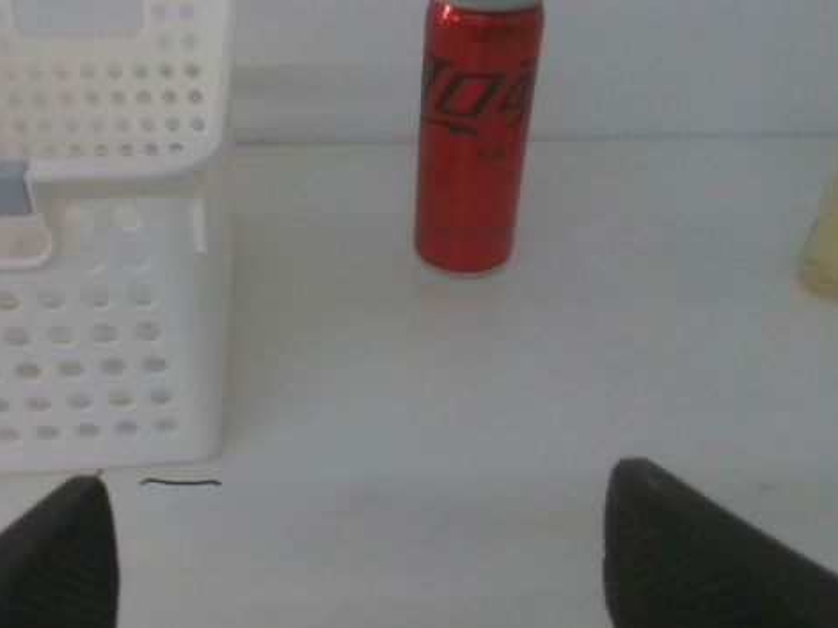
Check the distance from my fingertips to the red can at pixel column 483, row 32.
Around 29.0 cm to the red can at pixel column 483, row 32.
